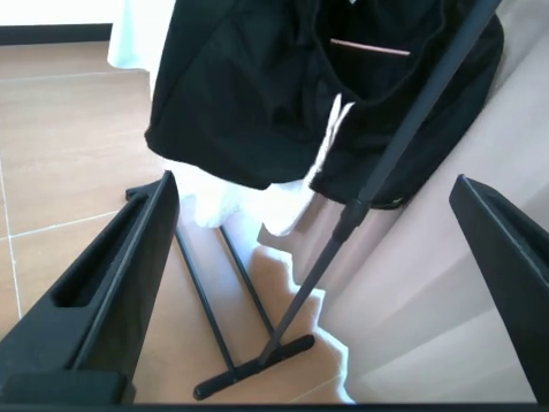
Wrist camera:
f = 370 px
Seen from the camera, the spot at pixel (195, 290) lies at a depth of 4.2 ft.
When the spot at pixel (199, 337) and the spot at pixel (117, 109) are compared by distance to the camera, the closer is the spot at pixel (199, 337).
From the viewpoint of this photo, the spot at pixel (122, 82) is 5.7 ft away.
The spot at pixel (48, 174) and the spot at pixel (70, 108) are 1.2 ft apart.
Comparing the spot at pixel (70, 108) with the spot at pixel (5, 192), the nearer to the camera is the spot at pixel (5, 192).
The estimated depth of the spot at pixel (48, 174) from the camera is 4.5 ft.
